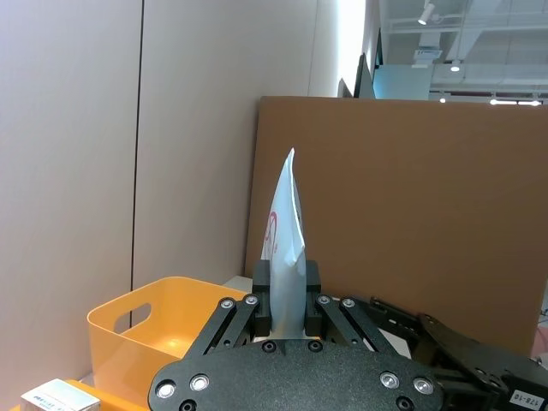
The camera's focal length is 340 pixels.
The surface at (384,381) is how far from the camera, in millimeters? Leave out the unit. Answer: 123
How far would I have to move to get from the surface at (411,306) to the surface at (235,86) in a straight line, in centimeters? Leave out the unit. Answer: 68
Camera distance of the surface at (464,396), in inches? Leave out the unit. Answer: 7
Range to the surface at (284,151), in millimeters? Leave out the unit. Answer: 905
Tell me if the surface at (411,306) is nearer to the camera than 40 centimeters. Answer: No
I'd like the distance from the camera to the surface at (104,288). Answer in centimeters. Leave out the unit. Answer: 51
